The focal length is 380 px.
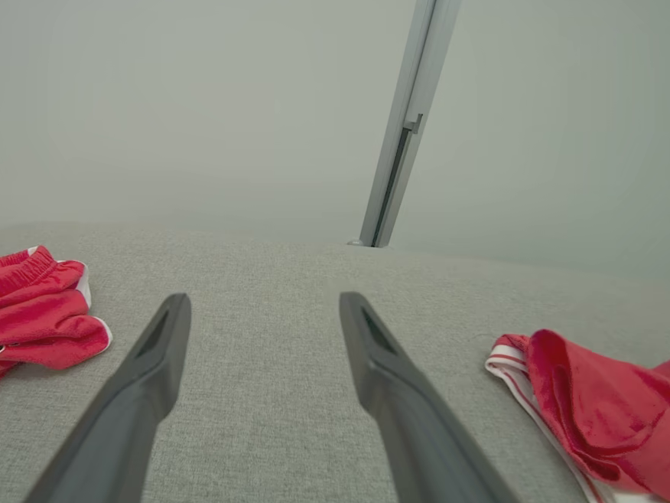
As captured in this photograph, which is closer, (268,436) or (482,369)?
(268,436)

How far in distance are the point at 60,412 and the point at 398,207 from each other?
0.708 m

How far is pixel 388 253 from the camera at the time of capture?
1.585ft

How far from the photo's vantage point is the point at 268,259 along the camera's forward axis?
41.2 centimetres

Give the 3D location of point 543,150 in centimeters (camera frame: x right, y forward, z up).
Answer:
(39.0, 78.5, 18.9)

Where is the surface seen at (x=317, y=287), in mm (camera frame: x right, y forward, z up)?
(-17, 367, -35)

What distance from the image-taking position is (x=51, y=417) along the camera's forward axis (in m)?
0.188

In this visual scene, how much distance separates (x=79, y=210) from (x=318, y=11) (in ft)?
1.971

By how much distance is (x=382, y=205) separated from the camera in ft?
2.693

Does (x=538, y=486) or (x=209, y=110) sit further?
(x=209, y=110)

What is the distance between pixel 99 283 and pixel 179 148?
1.530 feet

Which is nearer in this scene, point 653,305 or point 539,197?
point 653,305

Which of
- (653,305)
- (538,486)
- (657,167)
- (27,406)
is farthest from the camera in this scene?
(657,167)

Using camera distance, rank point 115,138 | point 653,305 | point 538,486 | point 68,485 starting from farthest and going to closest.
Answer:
point 115,138 → point 653,305 → point 538,486 → point 68,485

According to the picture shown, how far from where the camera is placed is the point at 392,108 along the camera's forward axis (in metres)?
0.735

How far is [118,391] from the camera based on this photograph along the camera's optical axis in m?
0.064

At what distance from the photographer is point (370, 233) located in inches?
33.35

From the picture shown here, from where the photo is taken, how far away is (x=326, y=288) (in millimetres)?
369

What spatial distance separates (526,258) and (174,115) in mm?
785

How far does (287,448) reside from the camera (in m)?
0.206

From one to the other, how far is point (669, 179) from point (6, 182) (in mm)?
1345

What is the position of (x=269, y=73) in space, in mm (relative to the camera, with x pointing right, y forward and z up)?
(-116, 675, 314)
